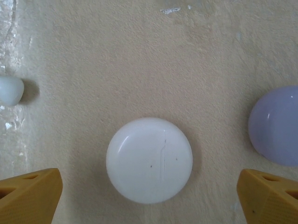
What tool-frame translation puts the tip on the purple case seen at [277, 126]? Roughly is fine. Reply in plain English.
To get to the purple case seen at [277, 126]: 7 cm to the right, 2 cm up and 2 cm forward.
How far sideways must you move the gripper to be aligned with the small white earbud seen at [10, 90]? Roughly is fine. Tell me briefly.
8 cm to the left.
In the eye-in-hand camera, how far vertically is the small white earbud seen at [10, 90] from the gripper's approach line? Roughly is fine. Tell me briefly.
Looks like 4 cm up.
